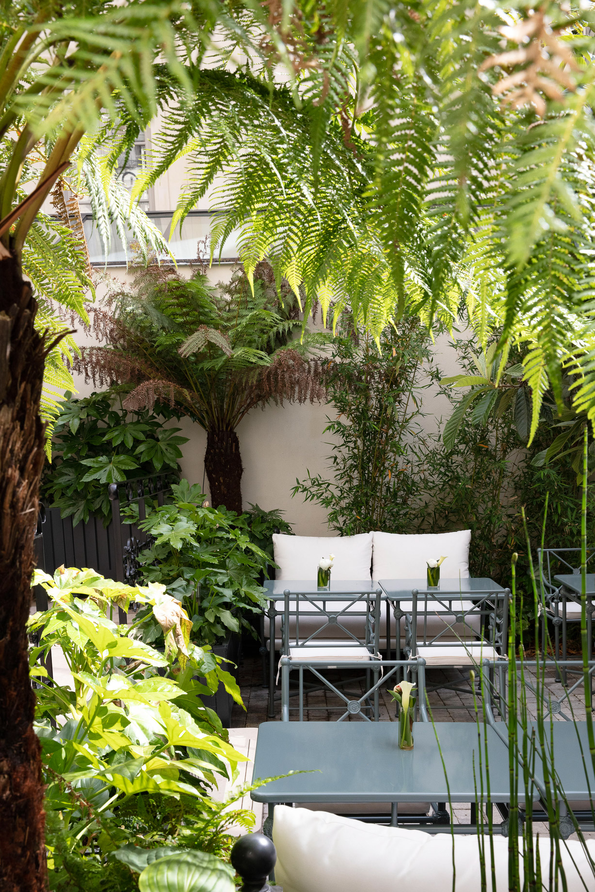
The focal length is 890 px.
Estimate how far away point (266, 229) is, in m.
2.209
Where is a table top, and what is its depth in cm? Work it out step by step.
Location: (374, 762)
Edge pixels: (256, 759), (506, 764)
Size in the image = √((506 - 256)² + (764 - 759)²) = 250 px
Actual size ≈ 93.9 cm
Distance from the camera = focal length · actual size / size in the image = 890 · 93.9 / 250 = 334.3 cm
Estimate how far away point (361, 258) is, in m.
2.157
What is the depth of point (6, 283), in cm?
208.0
